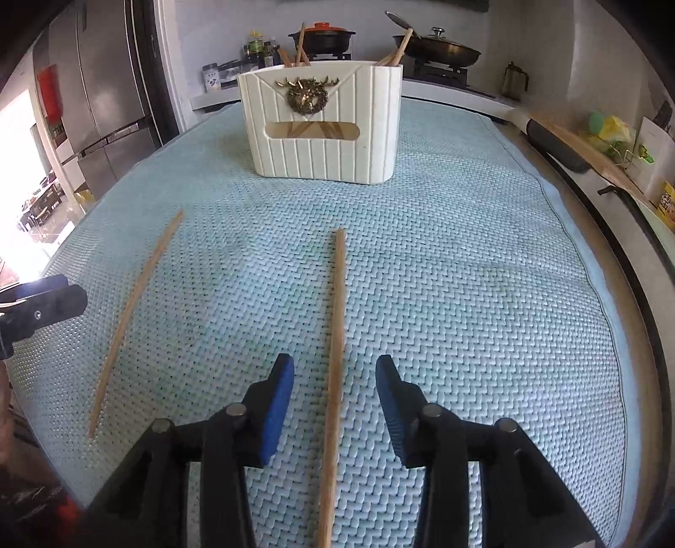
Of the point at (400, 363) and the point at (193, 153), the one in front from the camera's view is the point at (400, 363).
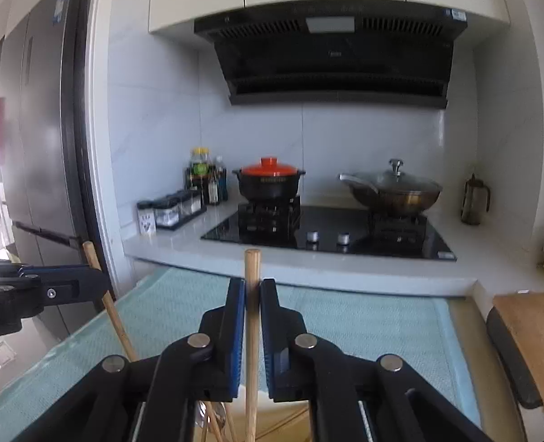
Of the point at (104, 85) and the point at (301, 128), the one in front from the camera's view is the point at (104, 85).
